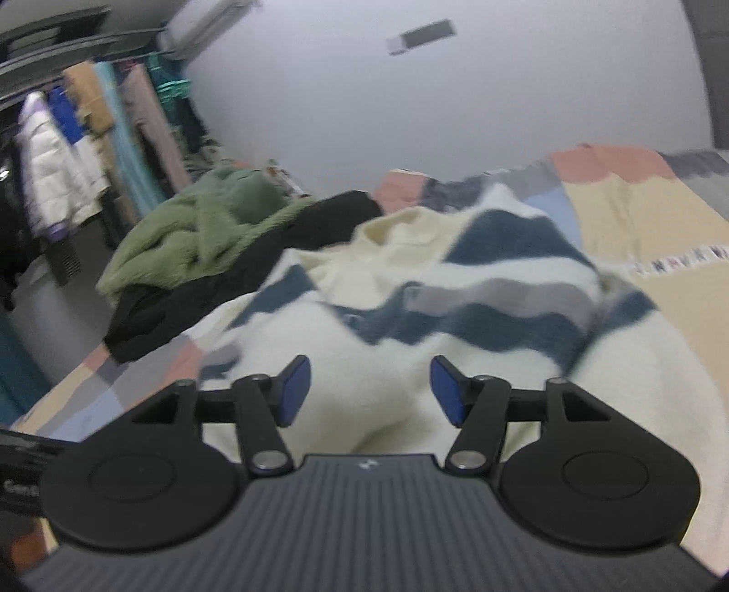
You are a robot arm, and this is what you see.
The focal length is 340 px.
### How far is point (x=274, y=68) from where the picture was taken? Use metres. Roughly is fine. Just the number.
1.65

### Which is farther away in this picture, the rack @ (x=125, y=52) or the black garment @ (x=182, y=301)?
rack

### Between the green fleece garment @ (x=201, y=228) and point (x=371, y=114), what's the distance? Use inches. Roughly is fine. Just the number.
50

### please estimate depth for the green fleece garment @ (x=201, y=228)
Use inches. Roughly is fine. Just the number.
26

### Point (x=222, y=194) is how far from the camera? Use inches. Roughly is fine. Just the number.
29

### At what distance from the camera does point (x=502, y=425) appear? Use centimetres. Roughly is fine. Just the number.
7

